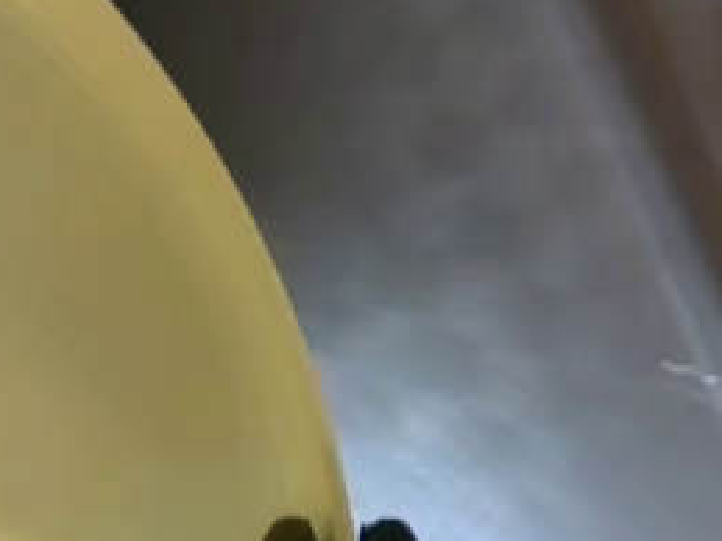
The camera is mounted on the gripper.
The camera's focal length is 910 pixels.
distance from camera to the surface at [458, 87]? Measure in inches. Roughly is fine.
The surface at [458, 87] sits about 6 inches away.
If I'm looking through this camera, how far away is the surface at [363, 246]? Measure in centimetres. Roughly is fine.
Close to 16 centimetres.
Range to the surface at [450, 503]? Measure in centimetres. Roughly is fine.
About 17 centimetres from the camera.
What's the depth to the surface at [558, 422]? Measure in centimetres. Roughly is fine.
That's 17 centimetres.
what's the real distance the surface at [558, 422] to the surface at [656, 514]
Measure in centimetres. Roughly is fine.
Straight line: 3 centimetres.
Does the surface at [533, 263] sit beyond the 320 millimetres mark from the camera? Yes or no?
no
